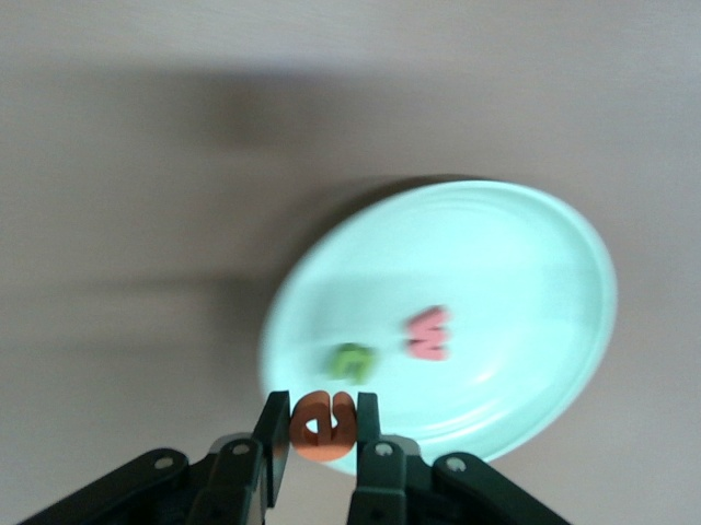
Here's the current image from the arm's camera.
how far is the green plate @ x=527, y=252 from the point at x=85, y=148 in real life
Answer in centimeters. Digits only.
Answer:
22.8
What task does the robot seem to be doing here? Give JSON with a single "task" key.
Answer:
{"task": "moving letter-shaped pieces onto or off a plate"}
what depth is the green plate @ x=527, y=252 at
Answer in centimeters. Digits only.
Answer:
23.9
From this vantage point, how far off is the point at x=85, y=148, in centimeters? Digits only.
Answer:
18.6
Which is the far one, the point at x=153, y=307 or the point at x=256, y=459?
Answer:
point at x=153, y=307
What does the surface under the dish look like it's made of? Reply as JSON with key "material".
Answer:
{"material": "brushed metal"}
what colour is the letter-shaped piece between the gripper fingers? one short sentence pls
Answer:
It's a brownish orange.
